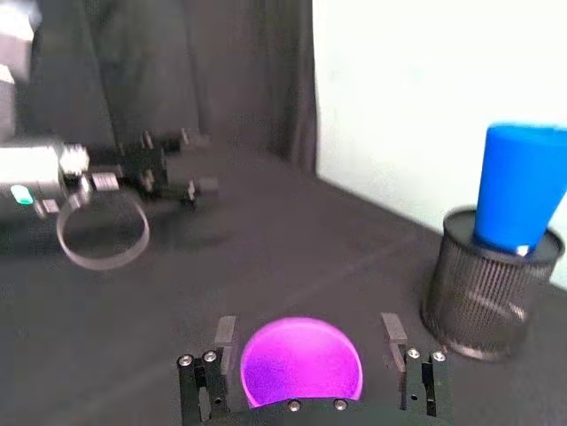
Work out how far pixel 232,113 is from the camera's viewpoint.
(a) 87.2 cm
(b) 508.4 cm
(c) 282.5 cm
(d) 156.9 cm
a
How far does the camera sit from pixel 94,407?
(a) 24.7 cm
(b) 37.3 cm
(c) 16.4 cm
a
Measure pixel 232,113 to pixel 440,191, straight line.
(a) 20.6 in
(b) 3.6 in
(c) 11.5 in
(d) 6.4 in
a
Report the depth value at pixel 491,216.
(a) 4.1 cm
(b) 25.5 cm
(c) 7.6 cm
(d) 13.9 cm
b
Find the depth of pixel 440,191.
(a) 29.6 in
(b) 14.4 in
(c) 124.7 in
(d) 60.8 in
a
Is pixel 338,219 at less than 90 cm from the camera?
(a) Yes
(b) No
a
